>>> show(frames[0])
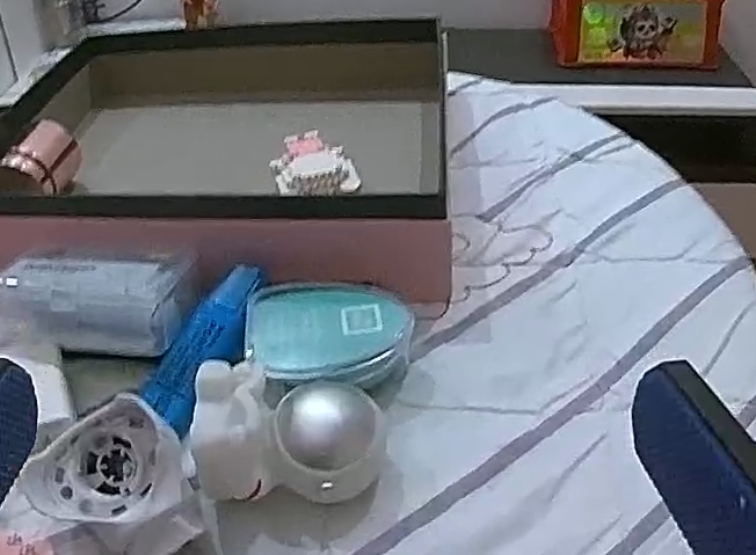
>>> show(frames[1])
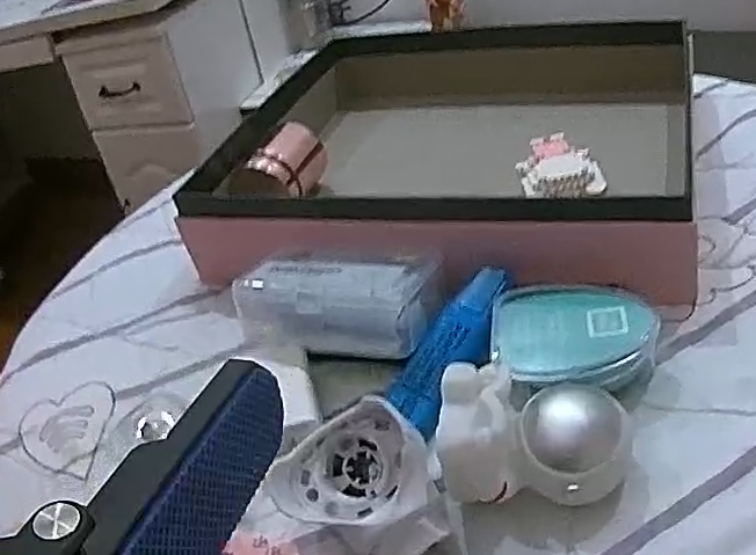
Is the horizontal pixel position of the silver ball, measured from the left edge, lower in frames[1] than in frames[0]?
No.
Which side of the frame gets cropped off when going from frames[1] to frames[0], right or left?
Left.
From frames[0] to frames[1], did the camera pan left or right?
Left.
